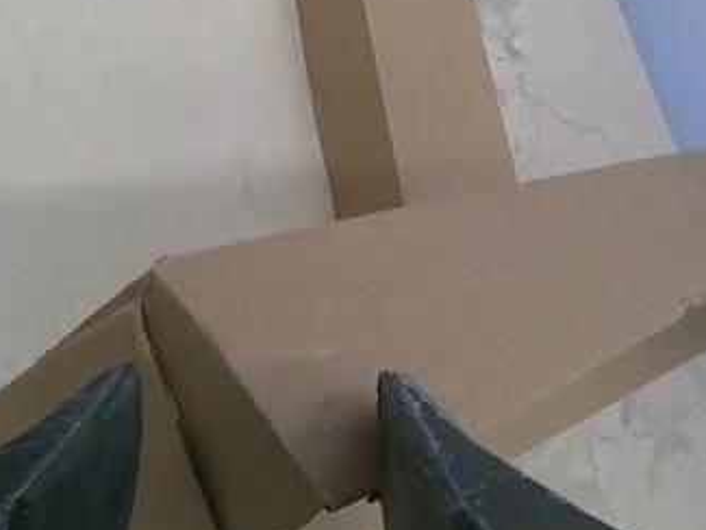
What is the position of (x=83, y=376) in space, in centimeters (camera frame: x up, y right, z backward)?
(-2.4, -5.8, -17.9)

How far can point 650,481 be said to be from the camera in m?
0.550

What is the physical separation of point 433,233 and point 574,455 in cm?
34.6

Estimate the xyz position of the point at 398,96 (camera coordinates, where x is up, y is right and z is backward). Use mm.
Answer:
(87, 23, -437)

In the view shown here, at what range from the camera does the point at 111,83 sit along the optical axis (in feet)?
1.280

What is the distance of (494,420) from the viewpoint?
0.159 meters

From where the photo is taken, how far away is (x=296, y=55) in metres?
0.474

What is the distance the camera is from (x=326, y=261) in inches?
7.09

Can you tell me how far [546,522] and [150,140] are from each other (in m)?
0.340

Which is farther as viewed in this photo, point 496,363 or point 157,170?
point 157,170

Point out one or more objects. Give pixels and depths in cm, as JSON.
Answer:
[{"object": "box", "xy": [507, 289], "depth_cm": 19.8}]

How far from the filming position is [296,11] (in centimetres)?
48.5

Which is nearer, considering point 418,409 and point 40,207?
point 418,409

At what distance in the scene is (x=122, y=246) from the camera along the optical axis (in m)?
0.367

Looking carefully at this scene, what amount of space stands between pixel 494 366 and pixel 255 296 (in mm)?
50

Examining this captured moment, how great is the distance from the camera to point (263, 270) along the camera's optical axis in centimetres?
16.9

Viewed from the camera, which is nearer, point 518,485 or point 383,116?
point 518,485

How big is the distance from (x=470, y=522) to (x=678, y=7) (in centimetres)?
77.7
